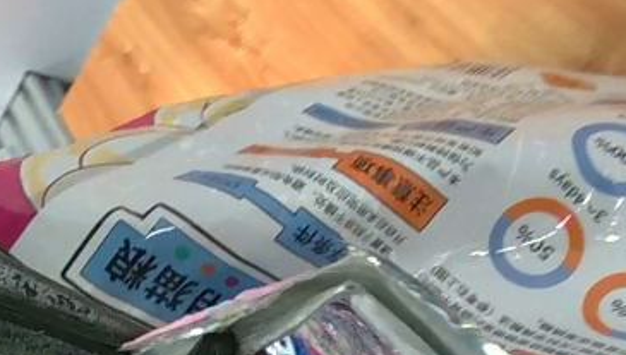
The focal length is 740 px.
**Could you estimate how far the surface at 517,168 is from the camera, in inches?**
8 inches

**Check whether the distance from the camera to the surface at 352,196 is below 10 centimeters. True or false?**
false

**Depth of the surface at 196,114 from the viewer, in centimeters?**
23 centimeters

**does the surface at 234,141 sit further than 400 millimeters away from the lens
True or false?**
false

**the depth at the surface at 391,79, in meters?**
0.26 meters

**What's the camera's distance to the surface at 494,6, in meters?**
0.40 meters

